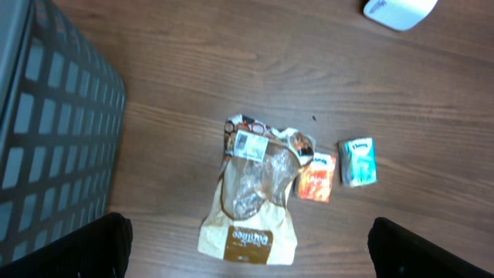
Q1. What's the vertical misalignment between the gripper heading and the tan bread bag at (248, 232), seen in the wrist cam? (in inches) No need to be exact. Answer in a sentence.
A1. Offset is 9in down.

Q2. Shift the hand to face the grey slatted basket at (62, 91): how much over and up or down? (in inches) No need to be exact. Tell me briefly.
A2. 6in left and 1in up.

Q3. How far apart are the fingertips and the white barcode label? (in inches) No need to be exact. Tell me briefly.
A3. About 11in from the white barcode label.

